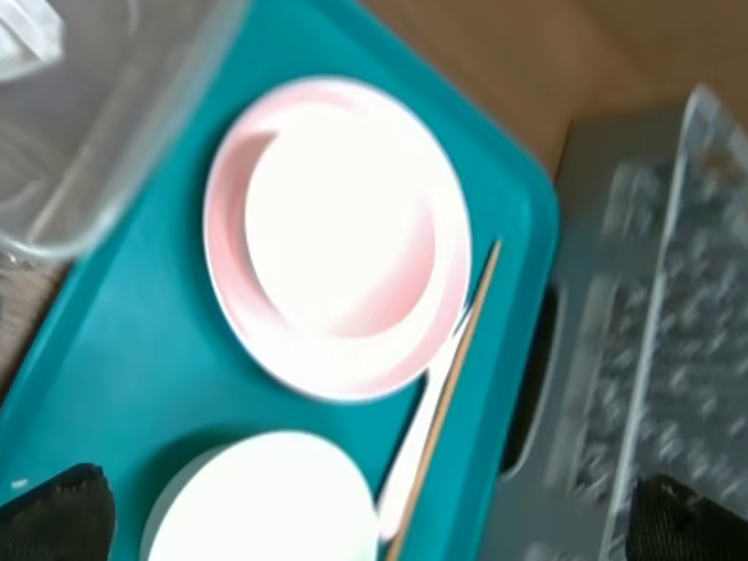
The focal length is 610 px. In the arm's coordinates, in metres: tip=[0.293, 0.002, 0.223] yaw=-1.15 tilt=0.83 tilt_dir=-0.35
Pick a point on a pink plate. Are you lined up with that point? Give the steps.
Pink plate: pixel (343, 369)
Going straight down, the gripper lands at: (63, 393)
Gap right in the picture ≈ 0.148 m
Gap up in the picture ≈ 0.008 m
Picture right, in the arm's axes = (cos(yaw), sin(yaw)) = (cos(-1.15), sin(-1.15)) = (0.408, -0.913)
Picture up, in the arm's axes = (-sin(yaw), cos(yaw)) = (0.913, 0.408)
Move = gap right · picture right + gap up · picture up = 0.148 · (0.408, -0.913) + 0.008 · (0.913, 0.408) = (0.068, -0.132) m
New position = tip + move = (0.293, 0.002) + (0.068, -0.132) = (0.361, -0.130) m
Distance to move = √(0.068² + (-0.132)²) = 0.148 m
Lined up (within 0.02 m)? 0.148 ≥ 0.02, so no
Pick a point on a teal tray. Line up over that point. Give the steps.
Teal tray: pixel (142, 388)
Going straight down, the gripper lands at: (63, 393)
Gap right in the picture ≈ 0.035 m
Gap up in the picture ≈ 0.002 m
Picture right, in the arm's axes = (cos(yaw), sin(yaw)) = (cos(-1.15), sin(-1.15)) = (0.408, -0.913)
Picture up, in the arm's axes = (-sin(yaw), cos(yaw)) = (0.913, 0.408)
Move = gap right · picture right + gap up · picture up = 0.035 · (0.408, -0.913) + 0.002 · (0.913, 0.408) = (0.016, -0.031) m
New position = tip + move = (0.293, 0.002) + (0.016, -0.031) = (0.309, -0.029) m
Distance to move = √(0.016² + (-0.031)²) = 0.035 m
Lined up before moving (within 0.02 m)? 0.035 ≥ 0.02, so no
